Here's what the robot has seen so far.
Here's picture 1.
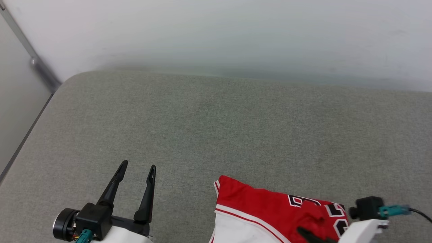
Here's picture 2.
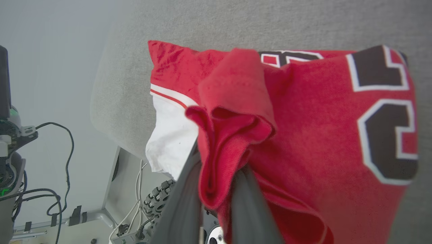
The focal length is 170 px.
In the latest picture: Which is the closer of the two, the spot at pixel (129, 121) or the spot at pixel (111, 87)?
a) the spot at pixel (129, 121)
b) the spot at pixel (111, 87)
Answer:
a) the spot at pixel (129, 121)
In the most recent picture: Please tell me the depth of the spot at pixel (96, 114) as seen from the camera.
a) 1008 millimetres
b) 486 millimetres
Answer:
b) 486 millimetres
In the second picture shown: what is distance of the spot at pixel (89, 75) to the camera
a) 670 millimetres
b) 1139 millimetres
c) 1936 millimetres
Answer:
a) 670 millimetres
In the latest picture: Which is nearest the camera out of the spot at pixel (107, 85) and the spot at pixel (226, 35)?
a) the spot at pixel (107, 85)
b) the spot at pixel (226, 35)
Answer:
b) the spot at pixel (226, 35)
